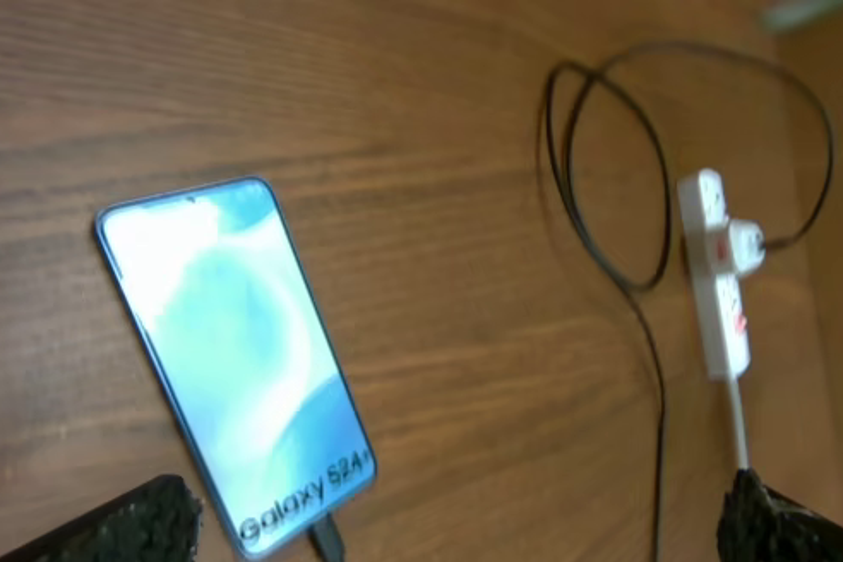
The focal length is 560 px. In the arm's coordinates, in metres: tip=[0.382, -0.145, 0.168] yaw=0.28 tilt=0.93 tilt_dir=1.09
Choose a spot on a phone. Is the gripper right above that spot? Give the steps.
Phone: pixel (196, 242)
Going straight down, the gripper lands at: (165, 442)
Gap right in the image ≈ 0.002 m
Gap up in the image ≈ 0.084 m
Image right, in the arm's axes = (cos(yaw), sin(yaw)) = (cos(0.28), sin(0.28)) = (0.961, 0.276)
Image up, in the arm's axes = (-sin(yaw), cos(yaw)) = (-0.276, 0.961)
Move = gap right · image right + gap up · image up = 0.002 · (0.961, 0.276) + 0.084 · (-0.276, 0.961) = (-0.021, 0.081) m
New position = tip + move = (0.382, -0.145) + (-0.021, 0.081) = (0.361, -0.064) m
Length of the move = √((-0.021)² + 0.081²) = 0.084 m
Lined up (within 0.02 m)? 0.084 ≥ 0.02, so no
